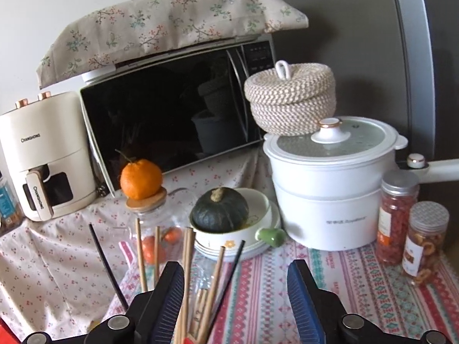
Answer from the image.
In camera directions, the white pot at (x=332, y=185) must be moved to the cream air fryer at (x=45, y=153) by 58.7 cm to the left, 8.0 cm up and 15.5 cm forward.
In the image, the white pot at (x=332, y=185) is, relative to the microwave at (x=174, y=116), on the right.
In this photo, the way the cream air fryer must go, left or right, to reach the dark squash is right.
